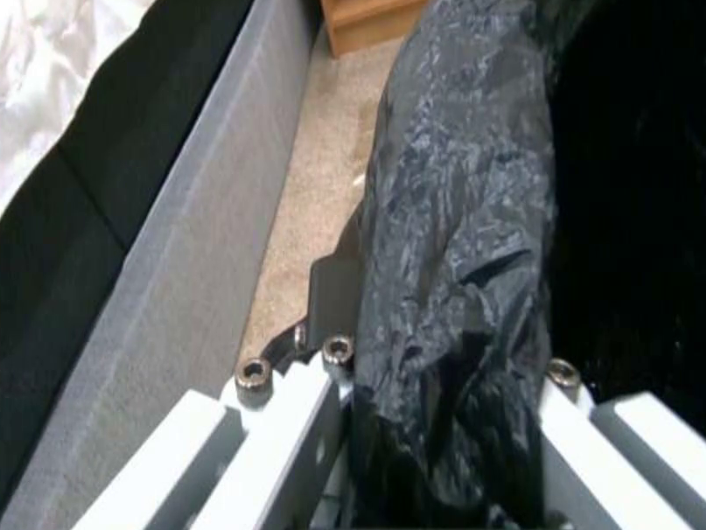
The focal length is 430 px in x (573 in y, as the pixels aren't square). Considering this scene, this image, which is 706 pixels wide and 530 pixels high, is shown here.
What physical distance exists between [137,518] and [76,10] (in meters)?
0.375

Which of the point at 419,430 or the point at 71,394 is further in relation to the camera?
the point at 71,394

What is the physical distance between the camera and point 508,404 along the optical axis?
0.079 meters

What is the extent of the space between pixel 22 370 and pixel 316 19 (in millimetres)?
964

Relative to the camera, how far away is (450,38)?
0.352ft

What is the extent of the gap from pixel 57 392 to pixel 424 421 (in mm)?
379

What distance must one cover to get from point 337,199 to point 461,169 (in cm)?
63.1

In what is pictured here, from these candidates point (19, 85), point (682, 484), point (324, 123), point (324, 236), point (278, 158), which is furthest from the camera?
point (324, 123)

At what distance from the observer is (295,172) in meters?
0.788

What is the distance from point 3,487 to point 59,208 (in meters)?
0.170

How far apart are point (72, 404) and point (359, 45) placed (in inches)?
33.61

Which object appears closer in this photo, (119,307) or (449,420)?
(449,420)

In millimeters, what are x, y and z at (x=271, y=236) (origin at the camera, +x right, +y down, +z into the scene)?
(-136, -36, 704)

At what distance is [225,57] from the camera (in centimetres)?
68.8

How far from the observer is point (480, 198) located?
0.088 metres

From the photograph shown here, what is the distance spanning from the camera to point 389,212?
9.1 centimetres

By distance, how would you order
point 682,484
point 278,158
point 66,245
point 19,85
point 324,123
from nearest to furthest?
point 682,484 < point 19,85 < point 66,245 < point 278,158 < point 324,123

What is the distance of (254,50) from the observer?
697 mm

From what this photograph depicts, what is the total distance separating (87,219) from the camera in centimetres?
39.0

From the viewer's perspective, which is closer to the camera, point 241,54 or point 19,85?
point 19,85

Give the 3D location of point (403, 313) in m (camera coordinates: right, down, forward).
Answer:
(0.009, 0.007, 0.081)

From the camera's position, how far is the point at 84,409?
1.133 feet

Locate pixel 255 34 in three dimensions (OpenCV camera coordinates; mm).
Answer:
(-173, -305, 735)
